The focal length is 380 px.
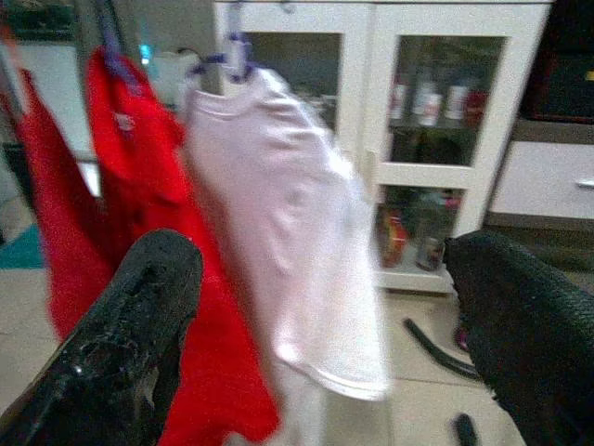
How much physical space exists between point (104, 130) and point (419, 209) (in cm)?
89.6

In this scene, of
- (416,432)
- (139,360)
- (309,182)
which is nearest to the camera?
(139,360)

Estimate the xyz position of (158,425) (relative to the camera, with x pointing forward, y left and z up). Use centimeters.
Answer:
(7.2, 2.7, -4.0)

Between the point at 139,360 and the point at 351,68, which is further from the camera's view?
the point at 351,68

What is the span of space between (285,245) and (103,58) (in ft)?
0.857

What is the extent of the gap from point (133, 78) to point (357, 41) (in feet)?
2.013

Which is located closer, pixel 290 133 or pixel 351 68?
pixel 290 133

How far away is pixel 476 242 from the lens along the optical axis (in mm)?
93

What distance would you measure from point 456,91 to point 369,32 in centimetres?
25.3

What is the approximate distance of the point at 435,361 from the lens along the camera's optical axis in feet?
3.267

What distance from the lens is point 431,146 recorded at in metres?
0.973

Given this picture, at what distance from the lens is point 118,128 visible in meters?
0.363

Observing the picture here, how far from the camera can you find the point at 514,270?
0.078 metres

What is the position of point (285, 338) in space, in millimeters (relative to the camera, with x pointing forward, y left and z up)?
(334, 10, -107)

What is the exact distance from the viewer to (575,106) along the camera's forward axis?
0.888 metres

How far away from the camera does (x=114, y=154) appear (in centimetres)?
35.0

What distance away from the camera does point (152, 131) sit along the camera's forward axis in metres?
0.284

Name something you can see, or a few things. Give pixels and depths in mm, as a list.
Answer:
- white shirt (287, 214): 314 mm
